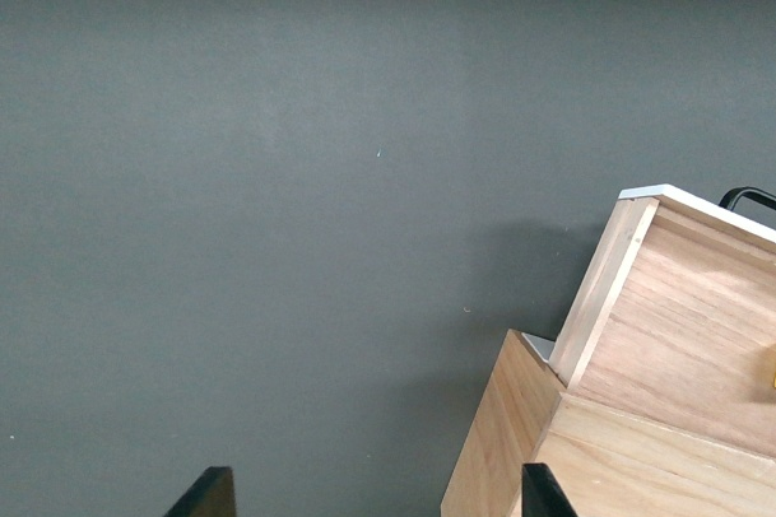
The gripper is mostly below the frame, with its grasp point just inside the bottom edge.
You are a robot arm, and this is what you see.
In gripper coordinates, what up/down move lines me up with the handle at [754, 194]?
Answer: Move 140 millimeters up.
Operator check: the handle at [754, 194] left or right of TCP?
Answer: Easy: right.
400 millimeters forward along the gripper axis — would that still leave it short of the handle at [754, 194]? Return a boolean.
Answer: false
